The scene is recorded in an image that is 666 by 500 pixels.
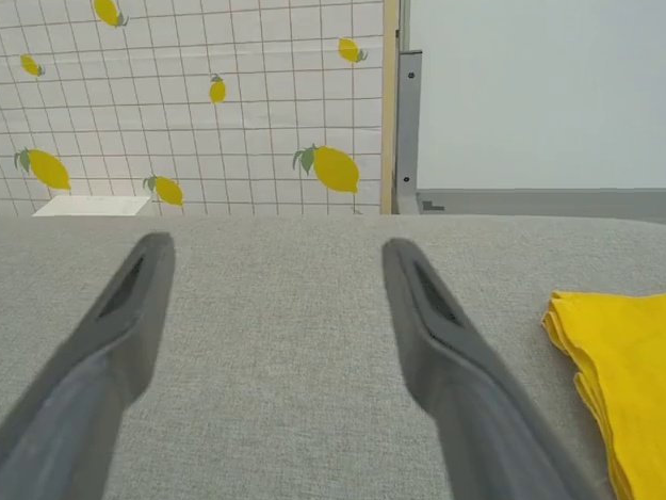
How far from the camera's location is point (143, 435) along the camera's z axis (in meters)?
0.264

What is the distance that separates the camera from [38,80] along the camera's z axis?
0.909 m

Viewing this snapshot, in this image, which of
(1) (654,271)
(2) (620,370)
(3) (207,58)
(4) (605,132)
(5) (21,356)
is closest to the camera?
(2) (620,370)

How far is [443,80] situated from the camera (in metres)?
1.035

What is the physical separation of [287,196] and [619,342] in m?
0.759

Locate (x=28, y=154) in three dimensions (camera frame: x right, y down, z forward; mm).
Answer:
(-625, -195, 997)

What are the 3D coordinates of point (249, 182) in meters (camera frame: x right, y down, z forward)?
(-0.158, -0.128, 0.989)

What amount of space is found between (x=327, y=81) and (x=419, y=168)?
13.22 inches

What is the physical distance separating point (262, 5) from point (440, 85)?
0.398 metres

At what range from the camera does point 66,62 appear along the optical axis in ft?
2.910

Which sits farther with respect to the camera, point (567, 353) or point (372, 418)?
point (567, 353)

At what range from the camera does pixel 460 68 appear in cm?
102.1

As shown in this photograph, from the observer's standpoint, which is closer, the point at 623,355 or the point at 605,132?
the point at 623,355

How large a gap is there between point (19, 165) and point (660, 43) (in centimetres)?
124.6

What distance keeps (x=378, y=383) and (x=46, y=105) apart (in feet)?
3.048

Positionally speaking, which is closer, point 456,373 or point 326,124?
point 456,373

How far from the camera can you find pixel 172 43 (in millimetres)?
858

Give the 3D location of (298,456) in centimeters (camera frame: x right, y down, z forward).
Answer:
(-1.7, 9.7, 25.7)

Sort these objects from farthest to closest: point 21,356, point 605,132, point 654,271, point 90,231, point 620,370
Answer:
point 605,132
point 90,231
point 654,271
point 21,356
point 620,370

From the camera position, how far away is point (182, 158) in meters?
0.973

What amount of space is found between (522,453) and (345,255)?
0.347 meters

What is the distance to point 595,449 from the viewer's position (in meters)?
0.267

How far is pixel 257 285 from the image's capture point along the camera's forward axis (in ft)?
1.225
